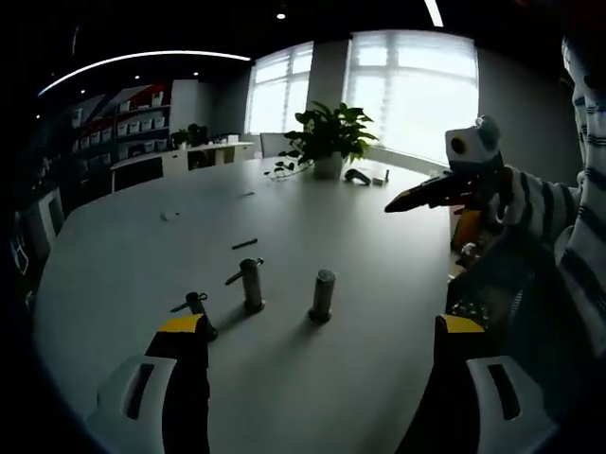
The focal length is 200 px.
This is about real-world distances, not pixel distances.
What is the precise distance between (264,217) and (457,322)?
43.2cm

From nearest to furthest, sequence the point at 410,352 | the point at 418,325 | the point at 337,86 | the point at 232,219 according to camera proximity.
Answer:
the point at 410,352
the point at 418,325
the point at 232,219
the point at 337,86

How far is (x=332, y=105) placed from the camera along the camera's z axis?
2390mm

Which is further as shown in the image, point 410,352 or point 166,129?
point 166,129

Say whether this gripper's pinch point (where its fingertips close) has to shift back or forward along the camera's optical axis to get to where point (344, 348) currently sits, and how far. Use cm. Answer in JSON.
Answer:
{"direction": "forward", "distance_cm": 7.2}

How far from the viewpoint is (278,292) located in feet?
0.832

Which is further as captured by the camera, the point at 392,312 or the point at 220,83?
the point at 220,83

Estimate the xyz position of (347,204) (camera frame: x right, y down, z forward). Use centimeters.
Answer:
(8.9, -8.0, 58.8)

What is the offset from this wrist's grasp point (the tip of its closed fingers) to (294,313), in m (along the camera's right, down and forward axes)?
(-0.030, 0.041, 0.111)

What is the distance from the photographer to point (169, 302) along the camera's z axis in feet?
0.652

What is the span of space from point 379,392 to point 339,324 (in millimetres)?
96

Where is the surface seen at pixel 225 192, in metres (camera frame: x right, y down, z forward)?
(-0.297, -0.127, 0.595)

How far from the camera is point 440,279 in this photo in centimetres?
30.5

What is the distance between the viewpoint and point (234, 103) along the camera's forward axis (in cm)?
374.3

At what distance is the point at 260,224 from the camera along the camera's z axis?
421 mm

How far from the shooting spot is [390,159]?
2279 millimetres

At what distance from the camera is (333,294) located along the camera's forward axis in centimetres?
26.3

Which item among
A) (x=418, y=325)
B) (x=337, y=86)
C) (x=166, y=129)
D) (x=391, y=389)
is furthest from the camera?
(x=166, y=129)

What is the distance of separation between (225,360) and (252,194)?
0.513 metres

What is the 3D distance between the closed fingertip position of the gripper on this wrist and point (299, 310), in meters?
0.124

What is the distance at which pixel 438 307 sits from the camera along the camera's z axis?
24.3 centimetres

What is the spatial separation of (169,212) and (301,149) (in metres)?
0.611

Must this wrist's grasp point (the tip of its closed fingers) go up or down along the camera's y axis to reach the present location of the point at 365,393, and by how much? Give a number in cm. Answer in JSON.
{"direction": "down", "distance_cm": 9.6}

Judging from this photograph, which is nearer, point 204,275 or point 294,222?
point 204,275

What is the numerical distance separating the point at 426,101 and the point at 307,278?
256.8 centimetres

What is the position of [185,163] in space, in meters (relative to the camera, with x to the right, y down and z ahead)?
(-1.867, -0.969, 2.263)

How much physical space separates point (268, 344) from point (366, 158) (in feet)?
8.586
